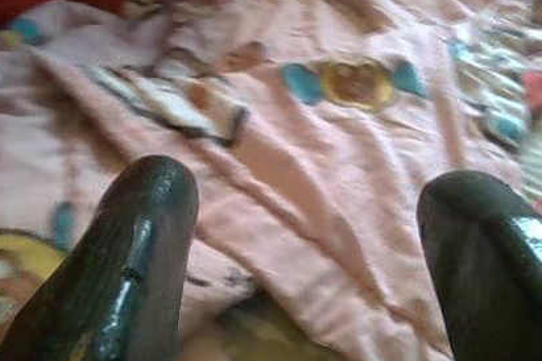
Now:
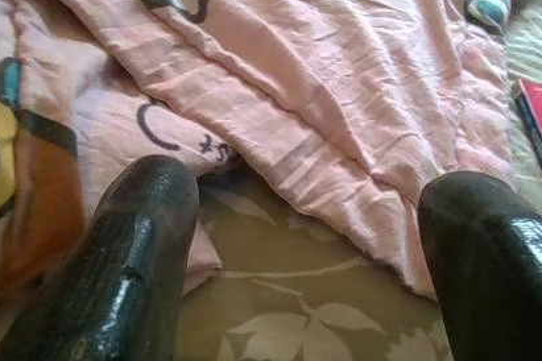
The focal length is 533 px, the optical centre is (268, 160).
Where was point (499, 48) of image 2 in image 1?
[516, 167]
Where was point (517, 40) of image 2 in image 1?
[535, 154]
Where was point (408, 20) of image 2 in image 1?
[427, 141]
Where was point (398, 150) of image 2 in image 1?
[414, 282]
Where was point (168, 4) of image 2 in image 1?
[204, 136]
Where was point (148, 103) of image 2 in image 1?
hidden
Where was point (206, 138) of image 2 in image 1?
[233, 272]
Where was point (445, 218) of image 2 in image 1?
on the gripper
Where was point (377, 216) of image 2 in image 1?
[392, 352]
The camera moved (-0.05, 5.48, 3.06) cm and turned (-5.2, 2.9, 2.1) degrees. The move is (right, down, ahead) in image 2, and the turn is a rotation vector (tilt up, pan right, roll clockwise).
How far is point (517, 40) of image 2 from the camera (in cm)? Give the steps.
In image 1: (535, 154)
Lens distortion: small
Corrected for the turn = (535, 154) rotated by (5.2, -2.9, -2.1) degrees = (502, 97)
Parallax in y = 97 − 40 = 57 px
Pixels from centre = 97 − 160 = -63 px
Depth = (focal length × move down − pixels from centre × move ahead) / parallax = (533 × 5.48 − (-63) × 3.06) / 57 = (2920.84 − (-192.78)) / 57 = 3113.62 / 57 = 54.6 cm
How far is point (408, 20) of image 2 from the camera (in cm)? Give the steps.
In image 1: (427, 141)
Lens distortion: small
Corrected for the turn = (427, 141) rotated by (5.2, -2.9, -2.1) degrees = (397, 88)
Parallax in y = 88 − 20 = 68 px
Pixels from centre = 88 − 160 = -72 px
Depth = (focal length × move down − pixels from centre × move ahead) / parallax = (533 × 5.48 − (-72) × 3.06) / 68 = (2920.84 − (-220.32)) / 68 = 3141.16 / 68 = 46.2 cm
